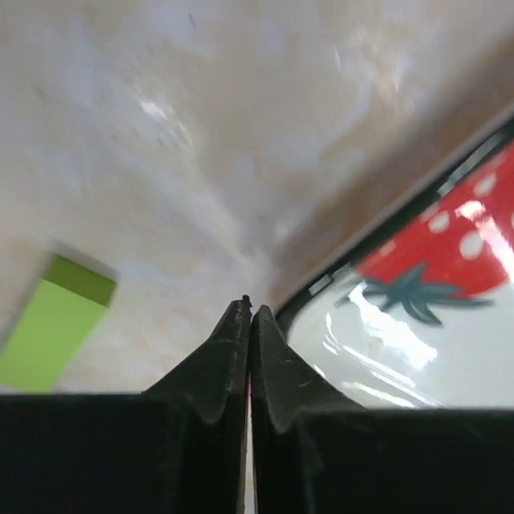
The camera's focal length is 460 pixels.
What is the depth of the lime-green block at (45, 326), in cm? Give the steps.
Real span ≈ 2.3 cm
Opposite edges: (23, 314), (79, 345)
Span in the image = sqrt((79 - 23)^2 + (345 - 314)^2) = 64 px
Distance = focal length * real span / span in the image = 460 * 2.3 / 64 = 16.5 cm
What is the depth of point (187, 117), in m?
0.13
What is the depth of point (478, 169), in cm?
12.1
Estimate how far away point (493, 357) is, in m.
0.19
